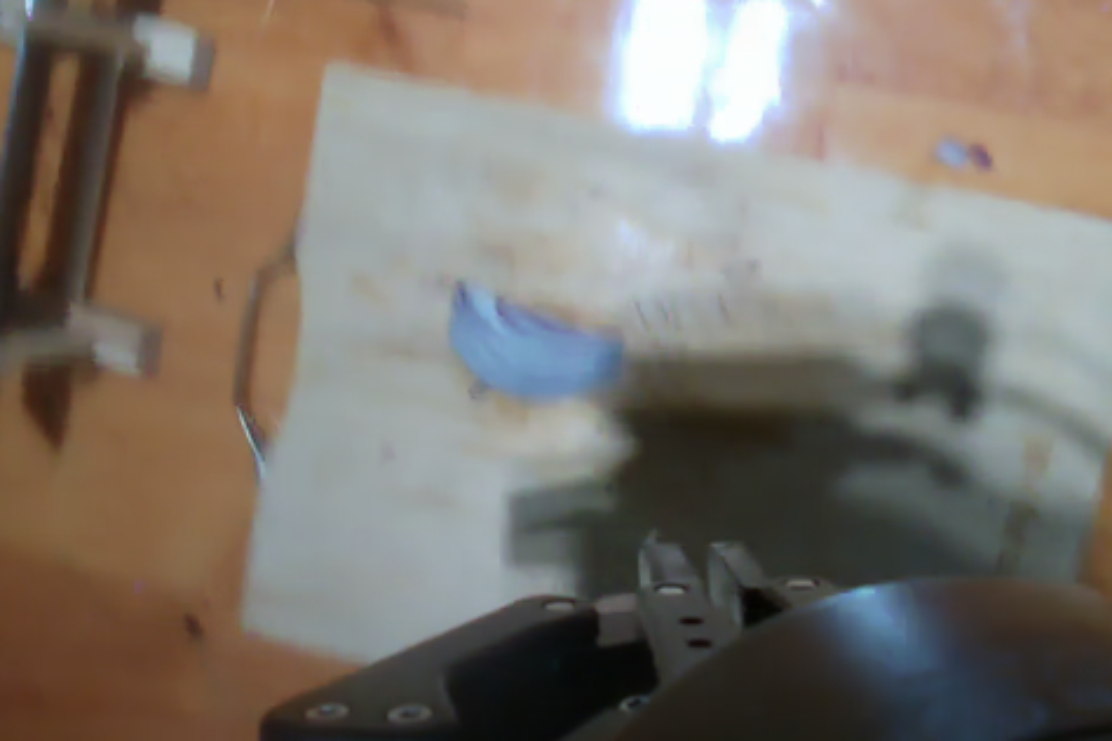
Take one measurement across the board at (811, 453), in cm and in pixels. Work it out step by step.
Physical size ≈ 32.6 cm
Edge pixels: (299, 352), (1095, 510)
Size in the image = √((1095 − 299)² + (510 − 352)²) = 812 px
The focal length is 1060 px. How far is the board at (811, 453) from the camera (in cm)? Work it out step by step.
Distance = focal length × physical size ÷ size in the image = 1060 × 32.6 ÷ 812 = 42.6 cm
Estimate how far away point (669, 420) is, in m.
0.432
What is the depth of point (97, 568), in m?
0.493
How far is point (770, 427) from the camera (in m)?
0.427
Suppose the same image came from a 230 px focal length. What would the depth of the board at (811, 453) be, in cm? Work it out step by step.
Distance = focal length × physical size ÷ size in the image = 230 × 32.6 ÷ 812 = 9.2 cm
